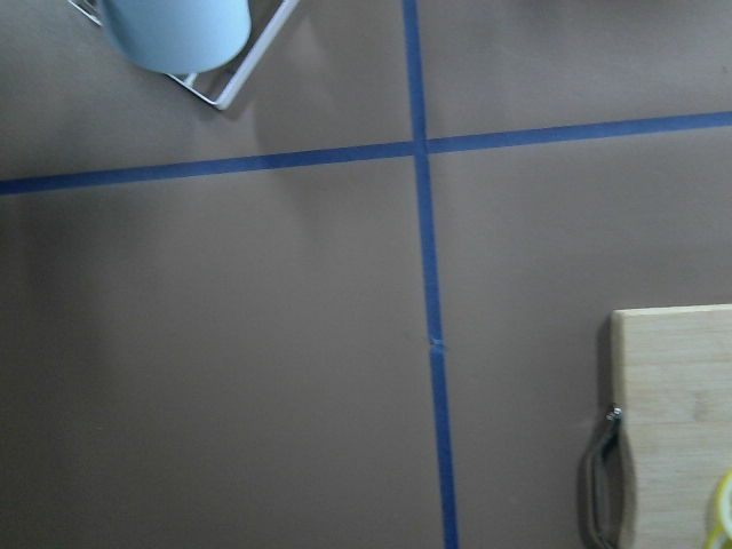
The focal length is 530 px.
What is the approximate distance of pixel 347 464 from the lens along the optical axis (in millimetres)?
366

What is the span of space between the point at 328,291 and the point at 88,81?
0.22 metres

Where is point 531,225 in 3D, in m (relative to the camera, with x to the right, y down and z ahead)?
(0.111, -0.035, 0.360)

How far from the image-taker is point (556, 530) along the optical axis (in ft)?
1.19

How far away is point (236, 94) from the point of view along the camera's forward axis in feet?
1.20

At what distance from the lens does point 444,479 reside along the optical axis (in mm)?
364

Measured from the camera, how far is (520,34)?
0.36 metres

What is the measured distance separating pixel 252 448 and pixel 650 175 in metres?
0.33

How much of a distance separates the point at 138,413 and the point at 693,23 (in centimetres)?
46.2

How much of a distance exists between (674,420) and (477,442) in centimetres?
12.9

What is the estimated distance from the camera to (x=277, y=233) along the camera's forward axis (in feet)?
1.20

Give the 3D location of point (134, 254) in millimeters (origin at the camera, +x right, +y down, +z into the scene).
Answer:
(-161, -16, 369)

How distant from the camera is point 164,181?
0.37 metres

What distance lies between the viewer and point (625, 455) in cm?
35.8

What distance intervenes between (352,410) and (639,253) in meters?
0.22

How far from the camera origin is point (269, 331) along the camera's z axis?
0.37 metres

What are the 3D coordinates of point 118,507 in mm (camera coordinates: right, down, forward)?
(-174, 161, 371)

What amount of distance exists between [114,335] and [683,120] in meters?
0.41
